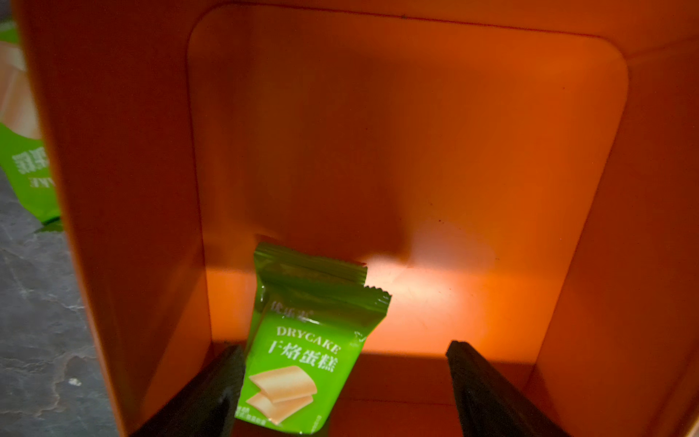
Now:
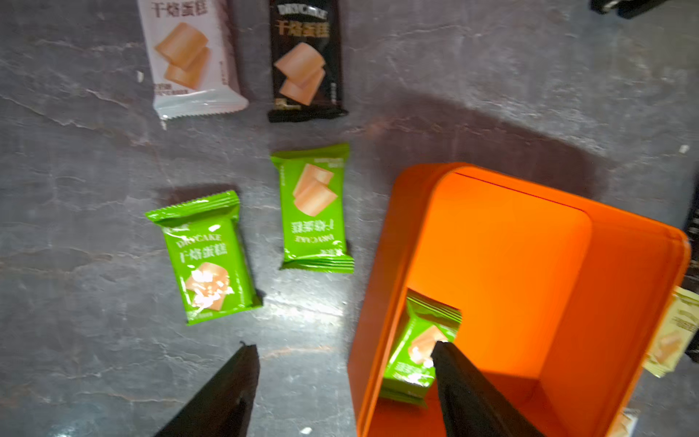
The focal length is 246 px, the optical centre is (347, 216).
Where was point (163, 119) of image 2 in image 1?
out of view
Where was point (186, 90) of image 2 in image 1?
out of view
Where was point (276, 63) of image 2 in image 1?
out of view
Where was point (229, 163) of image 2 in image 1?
out of view
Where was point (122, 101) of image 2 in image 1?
out of view
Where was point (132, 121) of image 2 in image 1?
out of view
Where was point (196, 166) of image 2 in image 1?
out of view
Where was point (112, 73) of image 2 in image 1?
out of view
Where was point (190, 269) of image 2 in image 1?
out of view
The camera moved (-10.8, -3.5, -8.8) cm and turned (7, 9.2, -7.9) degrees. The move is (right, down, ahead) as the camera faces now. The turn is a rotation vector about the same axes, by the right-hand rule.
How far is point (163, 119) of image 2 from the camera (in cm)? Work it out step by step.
Match in image 1: out of view, so can't triangulate
Depth ≈ 15.9 cm
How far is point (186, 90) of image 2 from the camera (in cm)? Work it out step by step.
Match in image 1: out of view, so can't triangulate
Depth ≈ 14.7 cm
